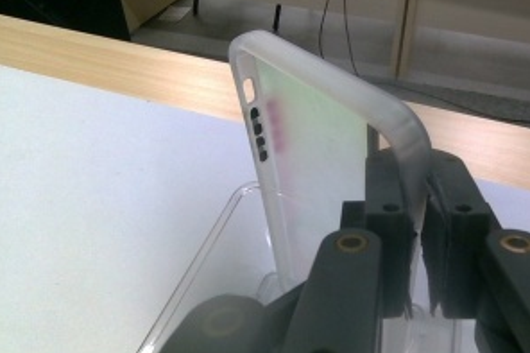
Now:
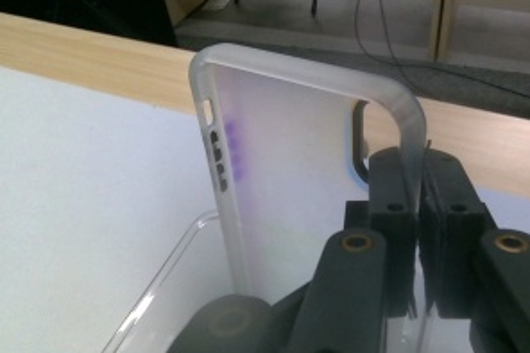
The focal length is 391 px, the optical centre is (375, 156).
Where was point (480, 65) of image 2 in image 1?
[438, 84]
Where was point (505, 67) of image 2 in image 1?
[462, 86]
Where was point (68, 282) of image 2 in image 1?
[74, 267]
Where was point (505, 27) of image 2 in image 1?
[461, 49]
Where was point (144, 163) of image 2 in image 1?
[142, 155]
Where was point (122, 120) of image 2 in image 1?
[114, 114]
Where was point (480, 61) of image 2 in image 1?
[438, 80]
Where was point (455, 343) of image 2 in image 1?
hidden
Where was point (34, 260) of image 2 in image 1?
[33, 248]
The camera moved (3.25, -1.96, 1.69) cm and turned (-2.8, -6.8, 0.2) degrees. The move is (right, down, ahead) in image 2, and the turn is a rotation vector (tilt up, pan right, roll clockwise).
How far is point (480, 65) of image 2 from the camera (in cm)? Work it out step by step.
In image 1: (438, 84)
Lens distortion: small
Without the rotation = (438, 84) rotated by (2.8, 6.8, -0.2) degrees = (487, 61)
Disparity in x = 487 - 480 = 7 px, too small to triangulate
Estimated depth ≈ 155.6 cm
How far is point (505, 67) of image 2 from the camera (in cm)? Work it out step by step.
In image 1: (462, 86)
Lens distortion: small
Without the rotation = (462, 86) rotated by (2.8, 6.8, -0.2) degrees = (513, 63)
Disparity in x = 513 - 505 = 8 px, too small to triangulate
Estimated depth ≈ 154.7 cm
